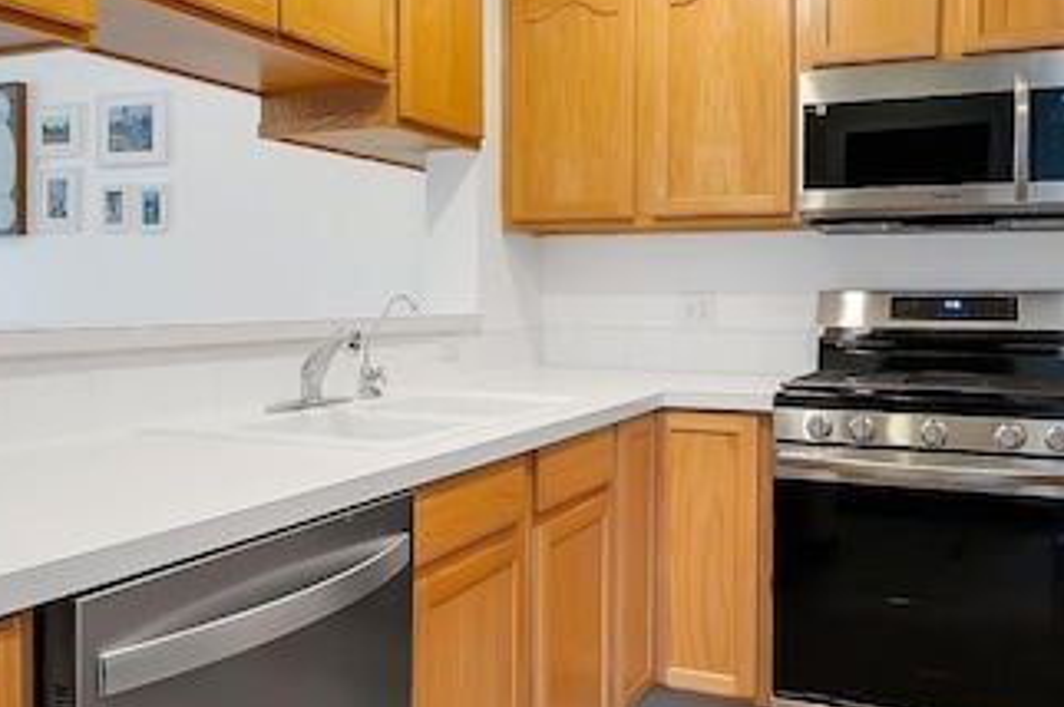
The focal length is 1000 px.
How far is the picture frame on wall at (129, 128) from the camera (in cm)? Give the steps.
Edge pixels: (134, 93), (134, 165)
True span ≈ 24.6 cm
Span in pixels = 165 - 93 = 72 px
Distance = focal length * true span / span in pixels = 1000 * 24.6 / 72 = 341.7 cm
